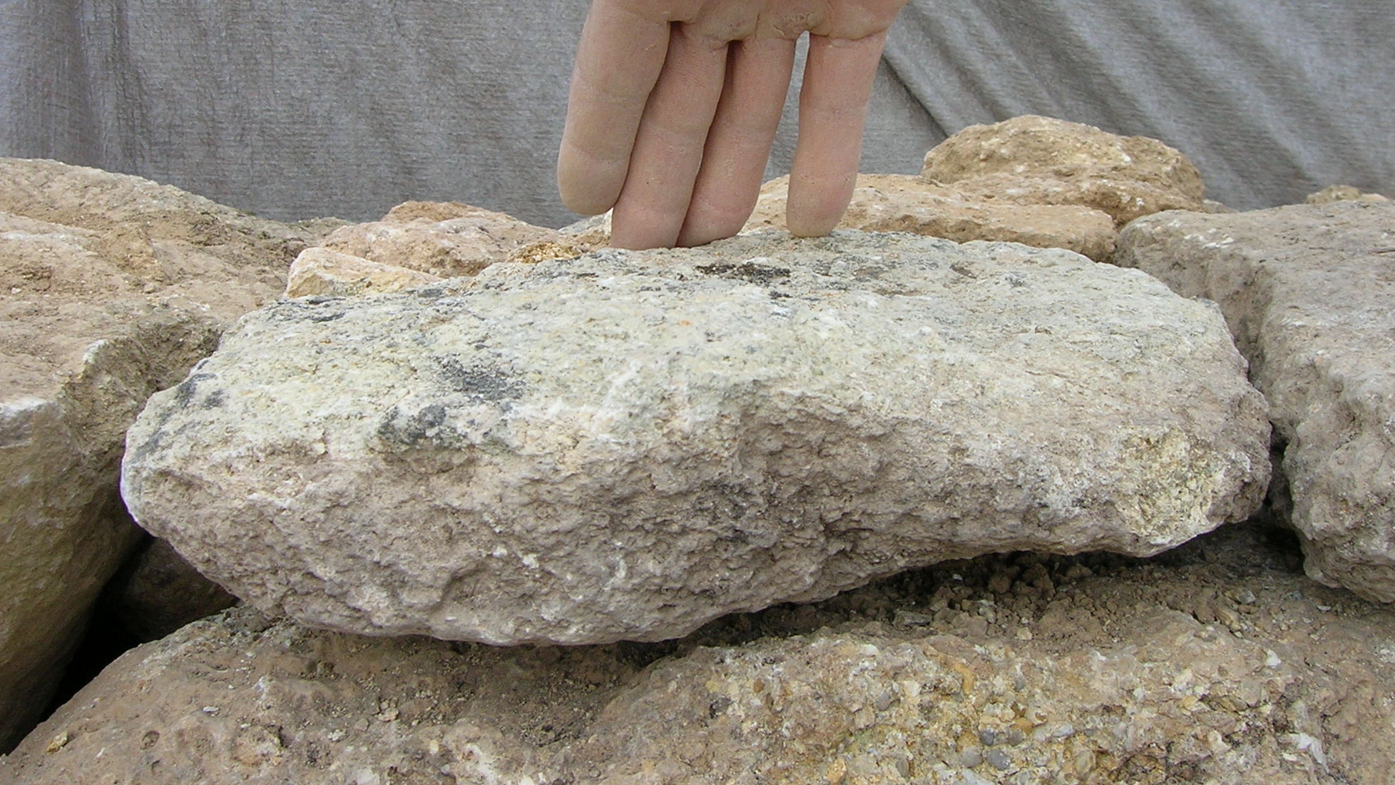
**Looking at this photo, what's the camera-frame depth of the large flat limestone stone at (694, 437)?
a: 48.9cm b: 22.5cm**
a

